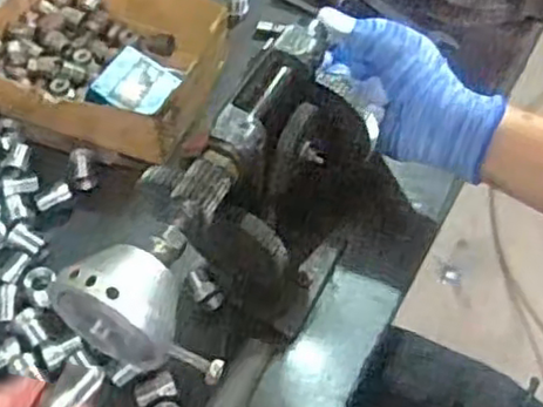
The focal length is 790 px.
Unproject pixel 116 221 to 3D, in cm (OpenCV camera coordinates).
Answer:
(-10.5, 1.1, 54.3)

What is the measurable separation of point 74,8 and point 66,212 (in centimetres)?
18.2

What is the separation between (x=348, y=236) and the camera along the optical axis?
54.7cm

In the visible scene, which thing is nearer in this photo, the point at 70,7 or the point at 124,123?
the point at 124,123

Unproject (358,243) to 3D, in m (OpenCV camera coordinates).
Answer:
(0.059, 0.027, 0.546)

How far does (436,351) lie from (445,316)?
583mm

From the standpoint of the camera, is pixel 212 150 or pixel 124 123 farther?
pixel 124 123

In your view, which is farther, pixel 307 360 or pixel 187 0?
pixel 187 0

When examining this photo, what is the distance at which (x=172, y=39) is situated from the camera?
0.636 metres

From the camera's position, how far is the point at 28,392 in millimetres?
291

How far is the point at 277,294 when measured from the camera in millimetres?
508

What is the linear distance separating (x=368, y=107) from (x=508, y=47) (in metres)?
0.204

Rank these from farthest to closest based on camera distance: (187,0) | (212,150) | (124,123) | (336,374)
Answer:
(187,0), (124,123), (336,374), (212,150)

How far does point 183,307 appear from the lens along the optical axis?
19.22 inches

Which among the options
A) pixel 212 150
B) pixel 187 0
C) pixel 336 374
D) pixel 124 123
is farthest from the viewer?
pixel 187 0

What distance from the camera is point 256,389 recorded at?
47.2 centimetres

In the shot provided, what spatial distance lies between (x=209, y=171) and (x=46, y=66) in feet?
0.938

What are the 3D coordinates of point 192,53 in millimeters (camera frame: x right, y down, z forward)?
(-64, -122, 637)

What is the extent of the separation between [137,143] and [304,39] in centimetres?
19.6

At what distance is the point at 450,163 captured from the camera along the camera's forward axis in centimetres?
50.8

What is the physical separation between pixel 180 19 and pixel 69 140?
131 mm

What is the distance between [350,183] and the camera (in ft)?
1.826

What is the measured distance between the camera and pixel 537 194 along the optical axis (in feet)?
1.627
